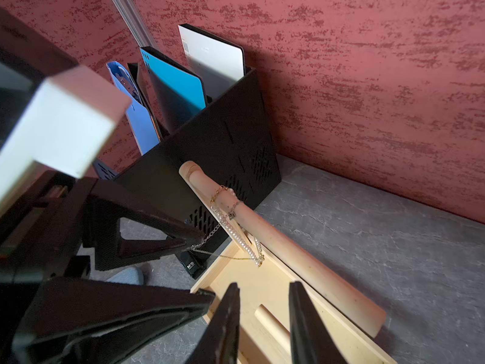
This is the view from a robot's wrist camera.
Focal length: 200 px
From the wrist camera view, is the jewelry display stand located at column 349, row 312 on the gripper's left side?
no
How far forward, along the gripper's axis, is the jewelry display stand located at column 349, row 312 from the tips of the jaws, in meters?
0.025m along the approach axis.
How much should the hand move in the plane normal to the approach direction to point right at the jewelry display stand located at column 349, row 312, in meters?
The gripper should go 0.059m right and 0.053m down.
